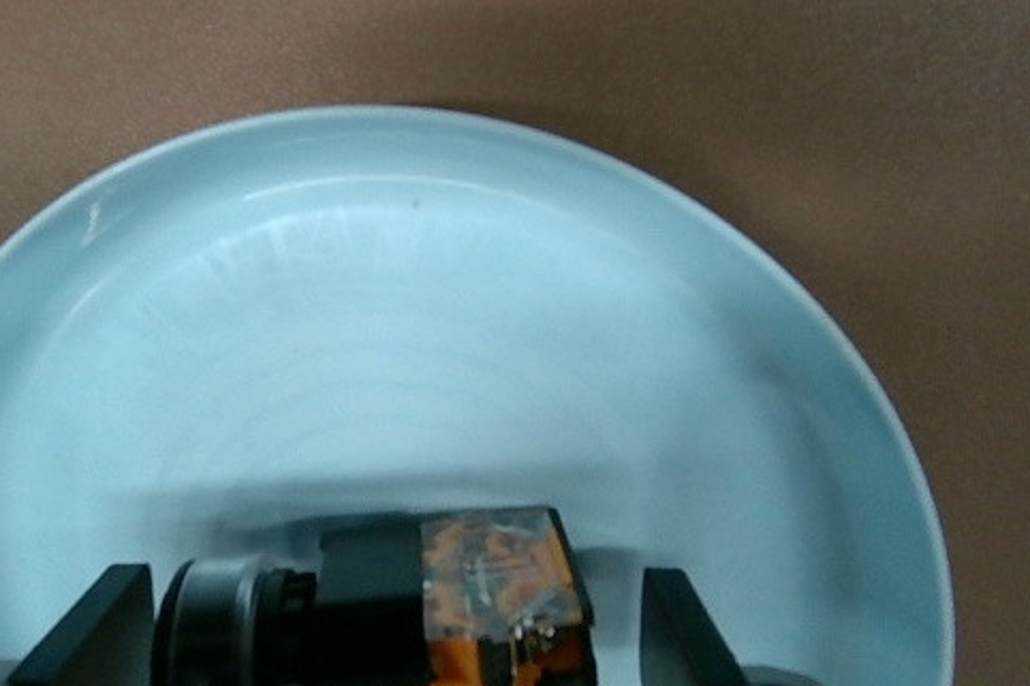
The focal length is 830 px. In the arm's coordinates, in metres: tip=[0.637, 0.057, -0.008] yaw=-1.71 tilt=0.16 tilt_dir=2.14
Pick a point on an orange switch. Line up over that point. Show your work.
Orange switch: pixel (402, 650)
Going straight down, the gripper lands at: (397, 612)
Error right in the picture ≈ 0.008 m
Error up in the picture ≈ 0.017 m (measured parallel to the ground, though from here the point appears below the landing spot)
Picture right, in the arm's axes = (cos(yaw), sin(yaw)) = (cos(-1.71), sin(-1.71)) = (-0.139, -0.990)
Picture up, in the arm's axes = (-sin(yaw), cos(yaw)) = (0.990, -0.139)
Move = error right × picture right + error up × picture up = 0.008 × (-0.139, -0.990) + 0.017 × (0.990, -0.139) = (0.016, -0.010) m
Goal = tip + move = (0.637, 0.057) + (0.016, -0.010) = (0.653, 0.047) m
Length of the move = √(0.016² + (-0.010)²) = 0.019 m
Lined up before the move (within 0.02 m)? 0.019 < 0.02, so yes
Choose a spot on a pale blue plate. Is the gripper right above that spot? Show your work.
Pale blue plate: pixel (402, 270)
Going straight down, the gripper lands at: (397, 612)
Error right in the picture ≈ 0.005 m
Error up in the picture ≈ 0.070 m
Picture right, in the arm's axes = (cos(yaw), sin(yaw)) = (cos(-1.71), sin(-1.71)) = (-0.139, -0.990)
Picture up, in the arm's axes = (-sin(yaw), cos(yaw)) = (0.990, -0.139)
Move = error right × picture right + error up × picture up = 0.005 × (-0.139, -0.990) + 0.070 × (0.990, -0.139) = (0.069, -0.015) m
Goal = tip + move = (0.637, 0.057) + (0.069, -0.015) = (0.706, 0.042) m
Length of the move = √(0.069² + (-0.015)²) = 0.071 m
Lined up (within 0.02 m)? 0.071 ≥ 0.02, so no
